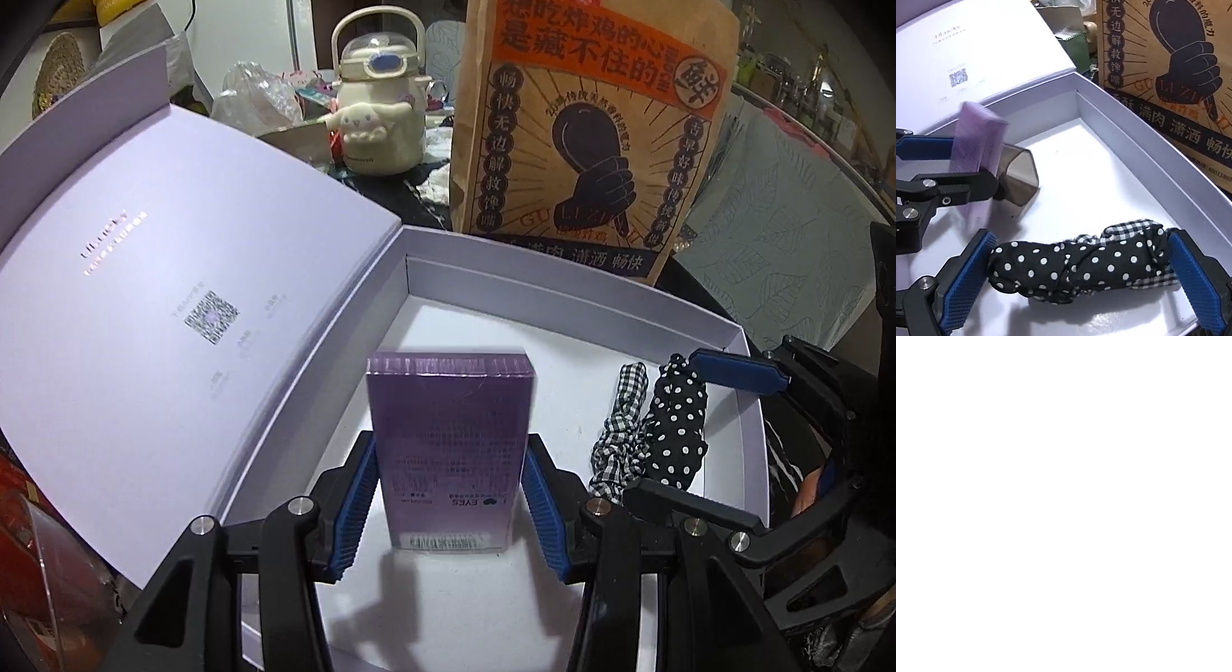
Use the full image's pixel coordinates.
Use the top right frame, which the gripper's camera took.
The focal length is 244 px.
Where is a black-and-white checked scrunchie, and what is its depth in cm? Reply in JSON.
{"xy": [1127, 229], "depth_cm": 14.4}
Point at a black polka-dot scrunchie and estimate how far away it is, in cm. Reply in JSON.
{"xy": [1075, 269], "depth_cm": 9.7}
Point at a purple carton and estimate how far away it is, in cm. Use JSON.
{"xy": [976, 150], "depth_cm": 13.8}
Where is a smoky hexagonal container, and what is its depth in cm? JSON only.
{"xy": [1018, 180], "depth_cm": 17.9}
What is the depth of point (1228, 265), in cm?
11.8
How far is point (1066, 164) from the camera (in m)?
0.219
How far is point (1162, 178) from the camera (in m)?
0.162
